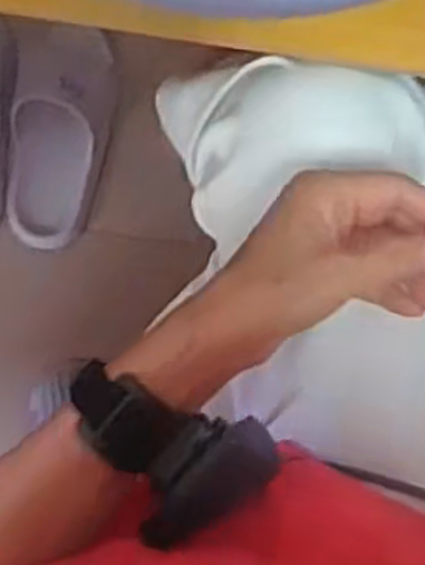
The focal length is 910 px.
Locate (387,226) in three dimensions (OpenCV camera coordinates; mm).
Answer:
(82, -27, 445)

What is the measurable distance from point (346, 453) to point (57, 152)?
50.7 centimetres

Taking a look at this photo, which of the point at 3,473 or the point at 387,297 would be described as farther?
the point at 387,297

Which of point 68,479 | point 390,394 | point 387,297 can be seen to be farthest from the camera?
point 390,394

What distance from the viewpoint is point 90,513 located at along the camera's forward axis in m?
0.40

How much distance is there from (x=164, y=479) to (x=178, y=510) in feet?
0.05

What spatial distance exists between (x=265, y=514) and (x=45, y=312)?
2.133ft

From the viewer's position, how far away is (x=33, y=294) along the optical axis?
1013mm

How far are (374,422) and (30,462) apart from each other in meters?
0.19

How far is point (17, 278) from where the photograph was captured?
1.00 metres

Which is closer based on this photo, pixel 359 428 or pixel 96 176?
pixel 359 428

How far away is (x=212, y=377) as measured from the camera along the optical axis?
1.321ft

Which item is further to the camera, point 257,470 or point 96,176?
point 96,176

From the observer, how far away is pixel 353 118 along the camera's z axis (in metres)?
0.46

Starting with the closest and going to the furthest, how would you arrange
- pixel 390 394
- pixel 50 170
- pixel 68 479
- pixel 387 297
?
pixel 68 479
pixel 387 297
pixel 390 394
pixel 50 170

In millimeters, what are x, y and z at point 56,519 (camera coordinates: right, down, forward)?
(-68, 104, 392)

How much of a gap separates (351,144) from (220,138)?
87mm

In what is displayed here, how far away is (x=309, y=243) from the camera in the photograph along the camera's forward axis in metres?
0.41

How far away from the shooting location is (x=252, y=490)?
0.42 metres

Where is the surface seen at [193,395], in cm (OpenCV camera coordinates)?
(-0.8, 5.1, 40.5)

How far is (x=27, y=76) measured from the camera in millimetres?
889

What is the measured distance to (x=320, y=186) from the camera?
41.8cm

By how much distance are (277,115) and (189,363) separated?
0.14 metres
